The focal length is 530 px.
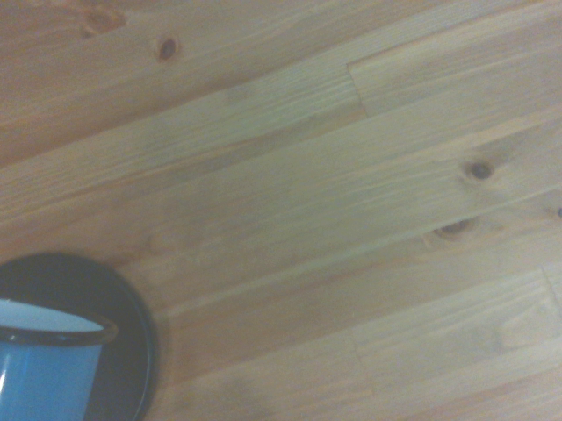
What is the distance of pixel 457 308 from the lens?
356 millimetres

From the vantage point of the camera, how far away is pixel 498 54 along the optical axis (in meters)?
0.39

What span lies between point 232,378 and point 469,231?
0.622 ft

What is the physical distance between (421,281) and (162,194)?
0.19m

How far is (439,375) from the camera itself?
1.145 feet

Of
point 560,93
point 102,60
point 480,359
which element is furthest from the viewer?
point 102,60

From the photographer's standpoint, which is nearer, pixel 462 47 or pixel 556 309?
pixel 556 309

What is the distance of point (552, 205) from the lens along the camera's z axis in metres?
0.36

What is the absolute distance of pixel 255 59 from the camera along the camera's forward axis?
1.319 ft

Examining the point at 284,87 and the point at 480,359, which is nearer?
the point at 480,359

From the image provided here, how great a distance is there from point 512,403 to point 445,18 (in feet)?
0.89

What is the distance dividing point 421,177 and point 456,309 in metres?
0.09

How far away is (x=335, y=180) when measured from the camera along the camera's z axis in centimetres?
37.9

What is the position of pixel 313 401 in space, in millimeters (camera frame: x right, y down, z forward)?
(21, 127, 354)

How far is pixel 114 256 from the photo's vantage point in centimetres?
38.4

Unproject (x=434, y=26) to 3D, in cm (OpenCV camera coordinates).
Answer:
(11.2, -13.5, 39.4)

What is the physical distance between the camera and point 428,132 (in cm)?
37.9

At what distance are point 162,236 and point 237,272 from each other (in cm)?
6.1

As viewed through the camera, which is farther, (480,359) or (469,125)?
(469,125)

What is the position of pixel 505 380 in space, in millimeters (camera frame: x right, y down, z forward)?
(144, 110, 345)

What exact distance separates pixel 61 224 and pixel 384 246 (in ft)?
0.77

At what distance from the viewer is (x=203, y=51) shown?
0.41 metres

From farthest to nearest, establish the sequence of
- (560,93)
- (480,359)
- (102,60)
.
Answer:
(102,60)
(560,93)
(480,359)
